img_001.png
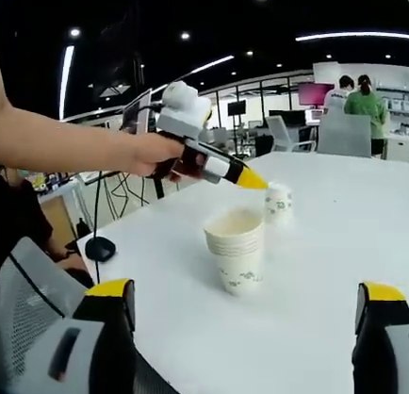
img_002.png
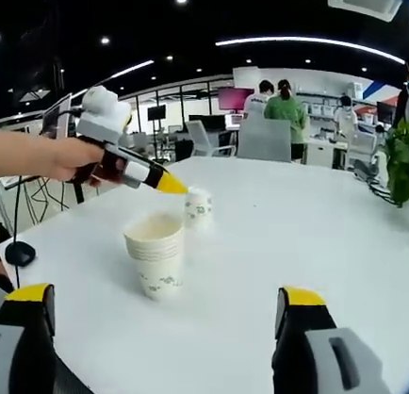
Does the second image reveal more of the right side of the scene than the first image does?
yes
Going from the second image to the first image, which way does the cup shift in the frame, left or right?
right
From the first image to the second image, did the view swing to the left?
no
